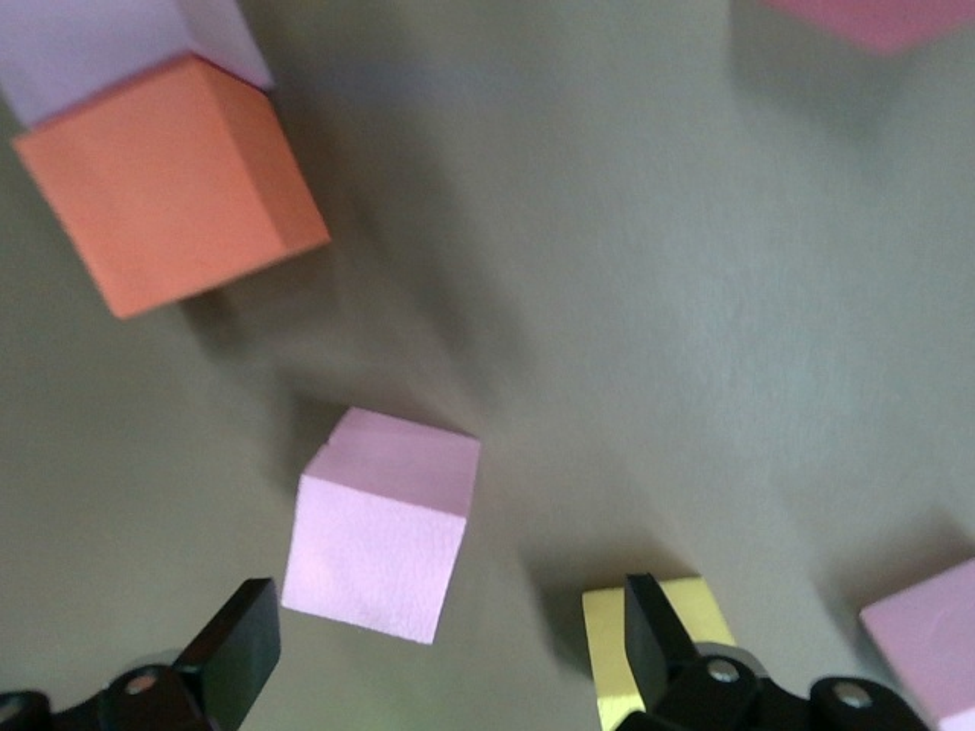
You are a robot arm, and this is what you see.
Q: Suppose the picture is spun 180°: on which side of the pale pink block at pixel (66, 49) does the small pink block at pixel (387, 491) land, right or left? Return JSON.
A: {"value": "left"}
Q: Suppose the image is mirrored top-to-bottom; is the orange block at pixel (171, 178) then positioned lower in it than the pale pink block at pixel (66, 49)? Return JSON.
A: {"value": "no"}
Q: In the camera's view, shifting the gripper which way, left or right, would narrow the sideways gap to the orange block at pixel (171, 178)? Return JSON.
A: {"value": "left"}
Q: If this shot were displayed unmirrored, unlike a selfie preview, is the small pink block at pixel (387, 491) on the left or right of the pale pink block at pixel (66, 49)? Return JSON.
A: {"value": "right"}
